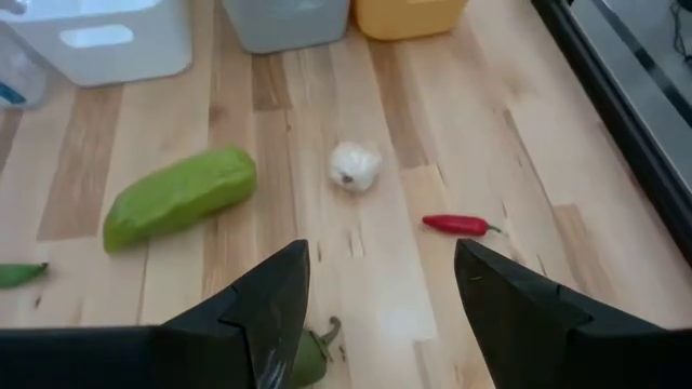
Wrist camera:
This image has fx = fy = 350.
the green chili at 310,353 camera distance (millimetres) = 225
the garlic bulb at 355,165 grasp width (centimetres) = 4.2
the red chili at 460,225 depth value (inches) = 11.4
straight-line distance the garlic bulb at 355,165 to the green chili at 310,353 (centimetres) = 14.3
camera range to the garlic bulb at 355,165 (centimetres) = 28.4
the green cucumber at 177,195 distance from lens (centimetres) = 26.1
